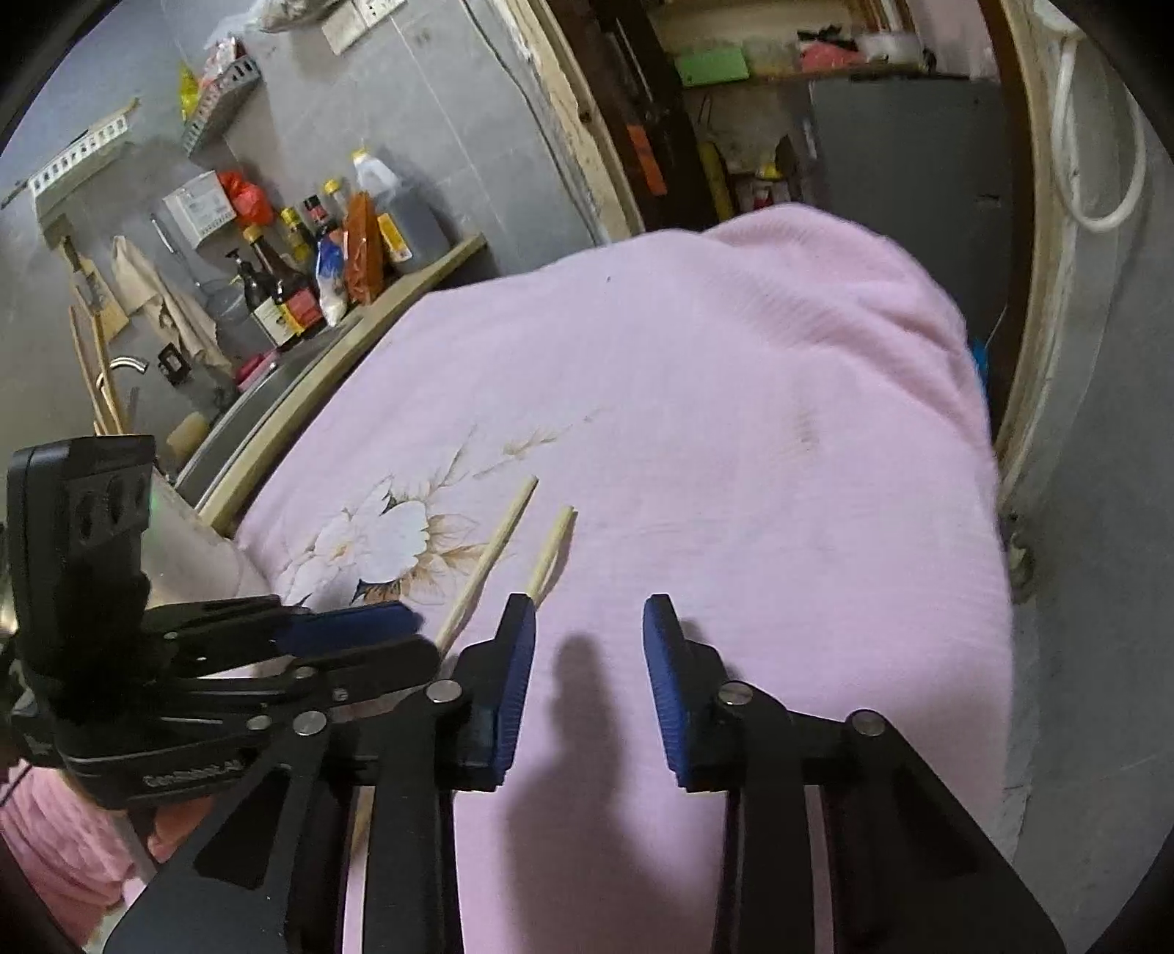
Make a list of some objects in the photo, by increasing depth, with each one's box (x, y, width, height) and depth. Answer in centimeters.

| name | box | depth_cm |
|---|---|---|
| wooden chopstick | [525, 506, 50, 102] | 16.6 |
| wooden chopstick | [435, 476, 103, 182] | 16.9 |
| clear plastic jug | [352, 149, 98, 125] | 62.2 |
| orange plastic bag | [344, 192, 41, 113] | 63.9 |
| metal sink | [175, 321, 174, 188] | 68.6 |

